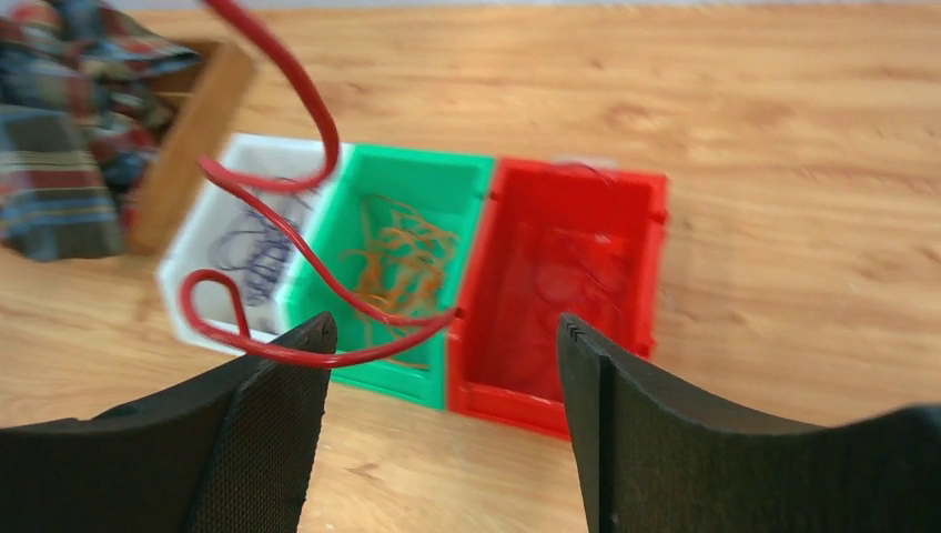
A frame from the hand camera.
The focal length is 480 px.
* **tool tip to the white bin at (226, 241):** 34cm.
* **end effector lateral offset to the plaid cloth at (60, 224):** 34cm left.
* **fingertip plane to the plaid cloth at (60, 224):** 20cm.
